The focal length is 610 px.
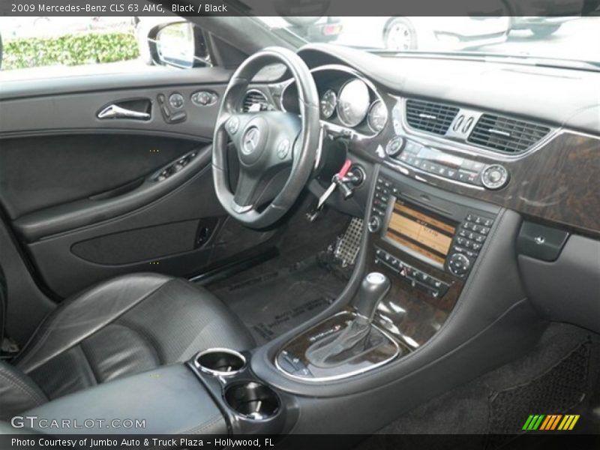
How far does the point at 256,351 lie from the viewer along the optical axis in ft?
4.81

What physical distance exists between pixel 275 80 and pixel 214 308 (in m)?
0.87

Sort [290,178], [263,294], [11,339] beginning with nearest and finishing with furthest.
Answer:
[290,178] < [11,339] < [263,294]

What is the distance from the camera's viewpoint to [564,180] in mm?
1249

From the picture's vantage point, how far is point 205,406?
1185 mm

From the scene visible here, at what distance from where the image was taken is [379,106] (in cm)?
171

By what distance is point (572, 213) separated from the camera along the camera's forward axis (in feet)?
4.13

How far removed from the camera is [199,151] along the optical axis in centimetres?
222

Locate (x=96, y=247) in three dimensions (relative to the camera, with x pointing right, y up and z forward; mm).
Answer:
(-693, -78, 2064)

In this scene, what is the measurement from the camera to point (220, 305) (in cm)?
168

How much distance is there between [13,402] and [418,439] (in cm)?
101

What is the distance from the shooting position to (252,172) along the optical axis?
166cm

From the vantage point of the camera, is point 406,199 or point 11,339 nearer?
point 406,199

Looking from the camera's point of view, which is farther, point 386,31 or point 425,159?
point 386,31

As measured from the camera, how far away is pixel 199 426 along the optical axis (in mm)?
1128

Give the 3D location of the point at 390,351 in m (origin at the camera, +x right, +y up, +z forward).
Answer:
(0.23, -0.32, 1.53)

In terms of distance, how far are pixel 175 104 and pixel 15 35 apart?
0.54m

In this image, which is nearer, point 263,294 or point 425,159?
point 425,159

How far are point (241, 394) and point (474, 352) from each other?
2.08 ft

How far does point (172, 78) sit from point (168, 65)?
6.8 inches

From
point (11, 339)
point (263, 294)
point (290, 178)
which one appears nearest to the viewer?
point (290, 178)

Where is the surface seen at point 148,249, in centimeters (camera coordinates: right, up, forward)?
(-54, -9, 217)

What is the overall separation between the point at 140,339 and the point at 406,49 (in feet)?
4.07
